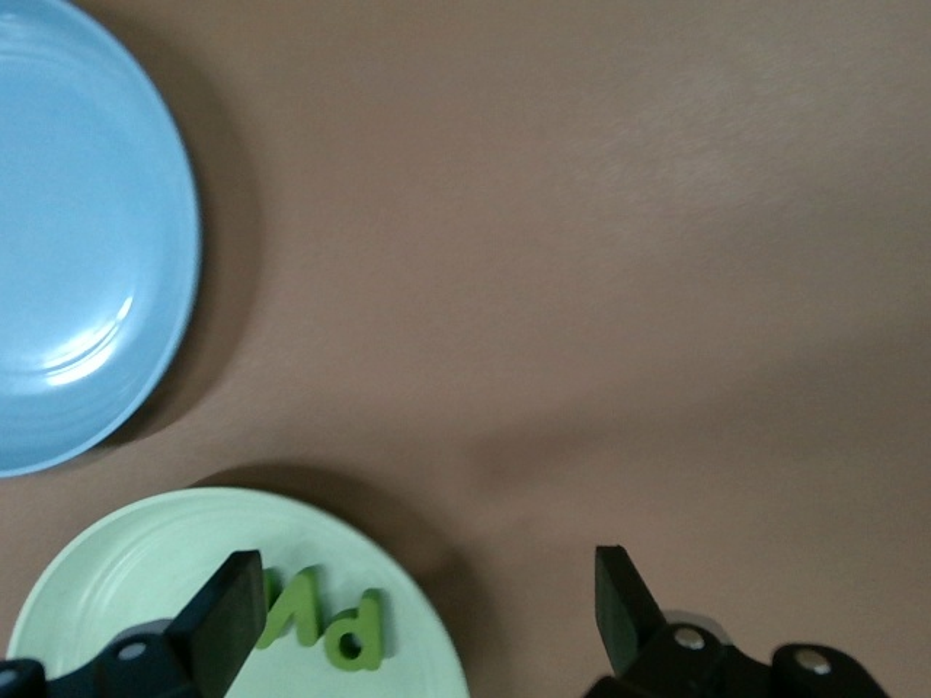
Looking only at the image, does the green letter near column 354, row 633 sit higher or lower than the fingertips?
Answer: lower
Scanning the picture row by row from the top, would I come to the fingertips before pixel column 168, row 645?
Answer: yes
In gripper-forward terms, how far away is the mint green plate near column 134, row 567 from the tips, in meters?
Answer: 0.080 meters
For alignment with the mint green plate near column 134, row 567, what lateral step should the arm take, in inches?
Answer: left 5.4 inches
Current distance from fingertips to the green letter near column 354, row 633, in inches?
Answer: 4.2 inches
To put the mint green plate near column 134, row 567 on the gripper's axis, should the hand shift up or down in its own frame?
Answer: down
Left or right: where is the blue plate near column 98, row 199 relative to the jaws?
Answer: left
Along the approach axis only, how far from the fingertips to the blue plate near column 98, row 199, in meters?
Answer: 0.092 meters
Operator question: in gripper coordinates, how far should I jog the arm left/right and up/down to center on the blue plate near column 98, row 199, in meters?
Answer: left 0.148 meters, up 0.115 meters
